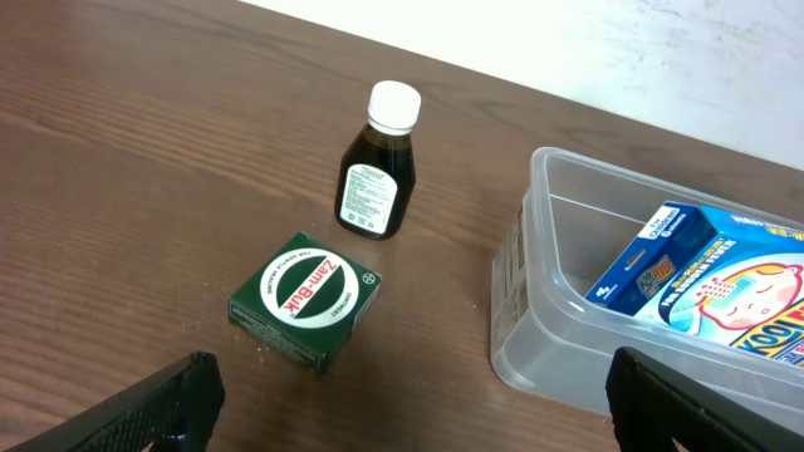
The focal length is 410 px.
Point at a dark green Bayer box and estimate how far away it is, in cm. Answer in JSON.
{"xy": [299, 305], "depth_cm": 22.9}
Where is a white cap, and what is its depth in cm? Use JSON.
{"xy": [395, 102], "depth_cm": 24.2}
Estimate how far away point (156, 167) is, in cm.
30.8
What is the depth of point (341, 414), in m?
0.22
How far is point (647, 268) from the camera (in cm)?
25.0
